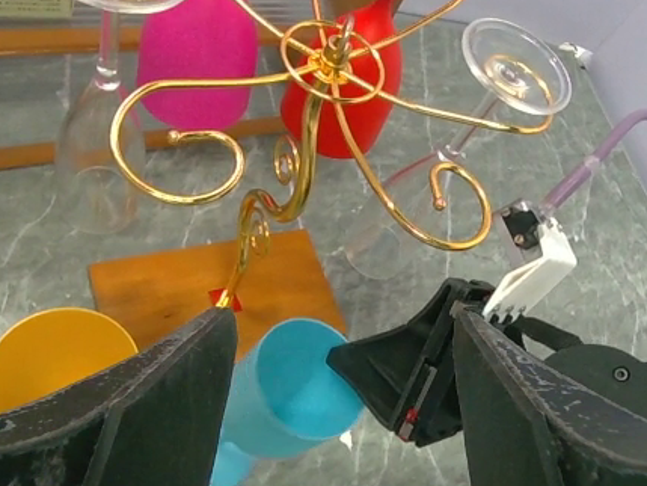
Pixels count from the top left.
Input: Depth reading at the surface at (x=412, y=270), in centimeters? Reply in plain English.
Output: Along the camera's viewing axis, the surface at (x=412, y=270) is 66.3cm out.
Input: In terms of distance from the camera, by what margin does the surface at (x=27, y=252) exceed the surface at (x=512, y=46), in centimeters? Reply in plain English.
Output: Depth-wise, the surface at (x=27, y=252) exceeds the surface at (x=512, y=46) by 20.8cm.
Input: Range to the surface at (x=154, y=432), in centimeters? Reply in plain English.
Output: The camera depth at the surface at (x=154, y=432) is 9.7cm.
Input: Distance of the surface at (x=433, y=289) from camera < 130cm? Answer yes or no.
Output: Yes
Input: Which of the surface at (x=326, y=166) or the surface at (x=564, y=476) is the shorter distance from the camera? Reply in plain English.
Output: Of the surface at (x=564, y=476) and the surface at (x=326, y=166), the one nearer the lens is the surface at (x=564, y=476).
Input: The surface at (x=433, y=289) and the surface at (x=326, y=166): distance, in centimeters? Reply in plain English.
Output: The distance separating the surface at (x=433, y=289) and the surface at (x=326, y=166) is roughly 18.9cm.
